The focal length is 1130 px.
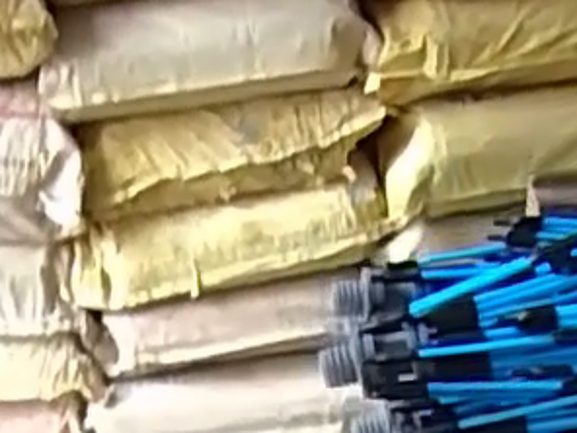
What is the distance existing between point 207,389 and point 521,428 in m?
1.196

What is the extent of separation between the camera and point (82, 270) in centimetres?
146.8

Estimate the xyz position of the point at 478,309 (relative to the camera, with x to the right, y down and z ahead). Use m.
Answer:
(0.061, 0.030, 0.367)

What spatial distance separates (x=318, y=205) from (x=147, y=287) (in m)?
0.245

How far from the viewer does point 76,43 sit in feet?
4.338

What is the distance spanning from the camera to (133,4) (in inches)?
53.96

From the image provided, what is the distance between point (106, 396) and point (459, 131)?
1.909ft

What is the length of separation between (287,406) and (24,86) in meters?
0.552

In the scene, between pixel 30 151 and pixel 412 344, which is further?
pixel 30 151

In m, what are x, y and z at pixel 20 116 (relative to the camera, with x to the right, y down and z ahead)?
(-0.321, -0.121, 1.364)

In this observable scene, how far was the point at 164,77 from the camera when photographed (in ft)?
4.494

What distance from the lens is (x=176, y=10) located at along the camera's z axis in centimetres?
136.4

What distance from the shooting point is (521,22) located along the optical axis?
1.417 meters

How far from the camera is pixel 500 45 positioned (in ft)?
4.603

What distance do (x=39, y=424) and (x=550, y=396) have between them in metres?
1.253

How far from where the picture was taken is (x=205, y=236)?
1.467 meters

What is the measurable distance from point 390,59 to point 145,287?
0.432m

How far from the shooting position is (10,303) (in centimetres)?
146.0

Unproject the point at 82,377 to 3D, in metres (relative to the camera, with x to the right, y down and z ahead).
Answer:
(-0.269, 0.209, 1.517)
